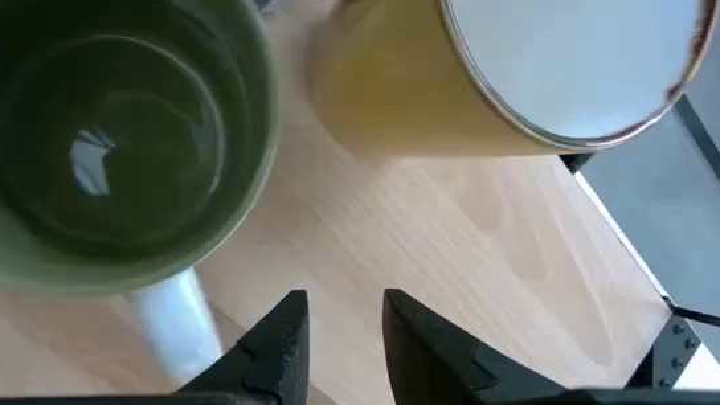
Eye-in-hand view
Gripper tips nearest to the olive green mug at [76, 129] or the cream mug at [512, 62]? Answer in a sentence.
Comparing the olive green mug at [76, 129] with the cream mug at [512, 62], the fingertips are nearer to the cream mug.
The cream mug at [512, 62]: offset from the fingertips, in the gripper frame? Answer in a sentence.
In the end effector's own frame, reaching the cream mug at [512, 62] takes a move of 3.8 cm to the right, 5.9 cm up and 1.3 cm forward.
